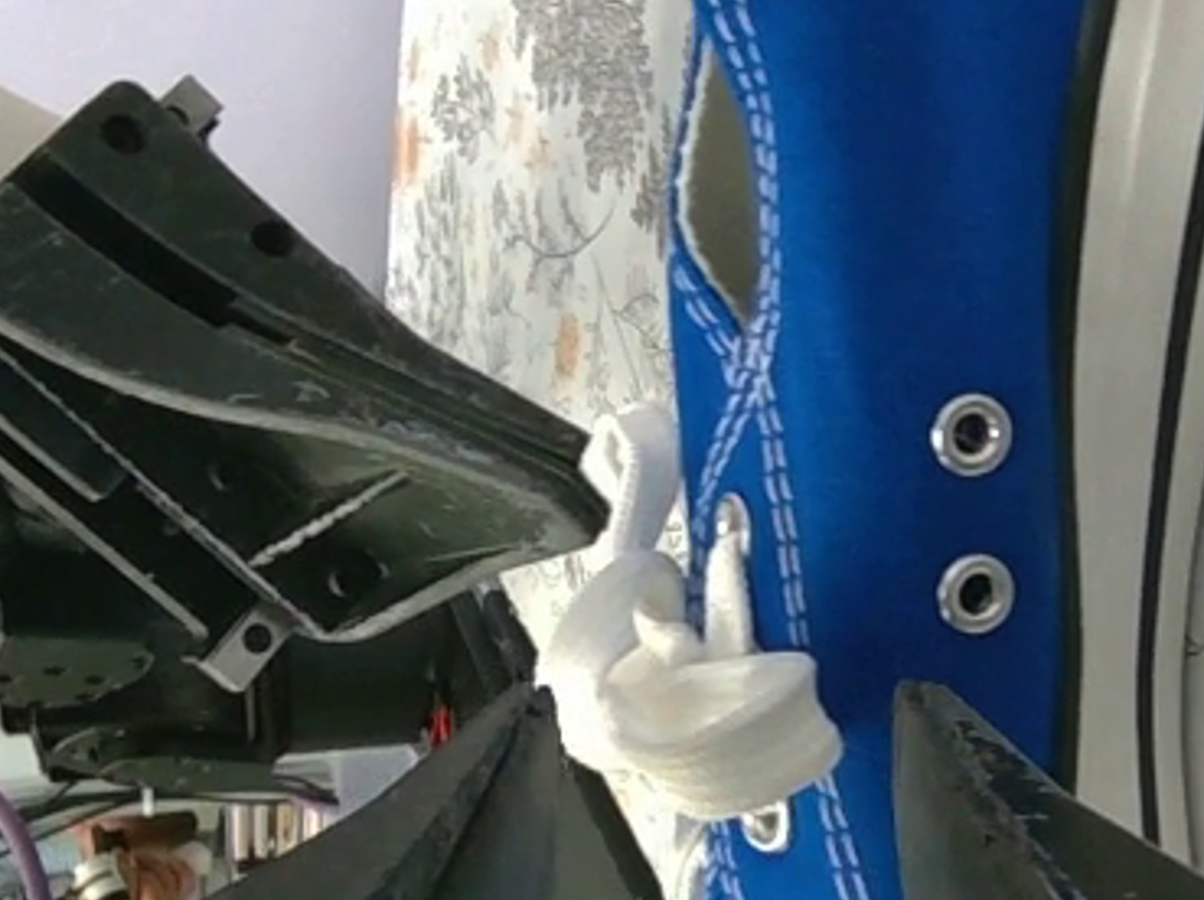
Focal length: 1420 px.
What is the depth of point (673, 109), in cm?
33.2
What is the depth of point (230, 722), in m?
0.479
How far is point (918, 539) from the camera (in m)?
0.154
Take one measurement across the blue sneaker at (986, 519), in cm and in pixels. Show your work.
Actual size ≈ 7.6 cm
Edges: (614, 494), (1193, 534)
Apparent size = √((1193 − 614)² + (534 − 494)²) = 580 px
